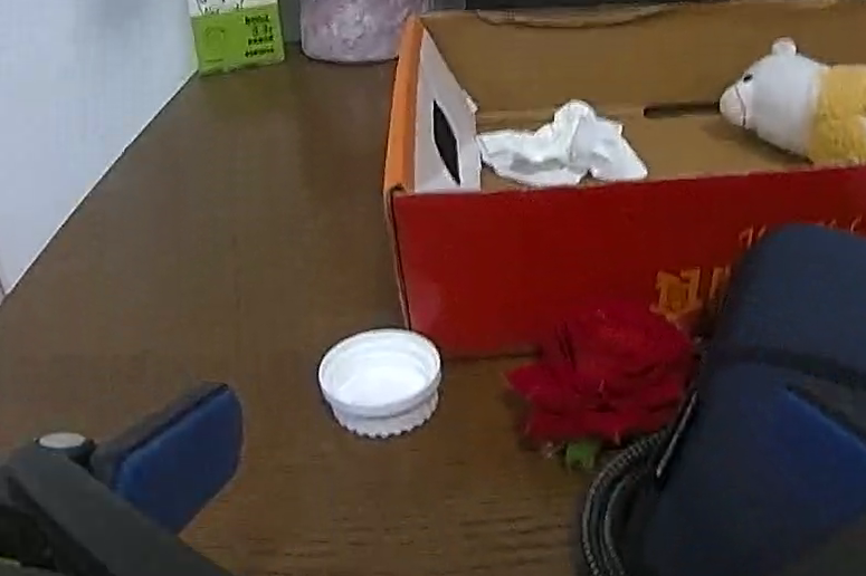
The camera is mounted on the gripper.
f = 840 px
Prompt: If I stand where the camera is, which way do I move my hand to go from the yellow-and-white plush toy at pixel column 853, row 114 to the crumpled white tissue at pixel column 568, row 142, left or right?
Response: left

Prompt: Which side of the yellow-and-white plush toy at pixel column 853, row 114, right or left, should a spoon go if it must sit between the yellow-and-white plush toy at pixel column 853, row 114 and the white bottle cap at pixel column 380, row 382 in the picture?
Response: left

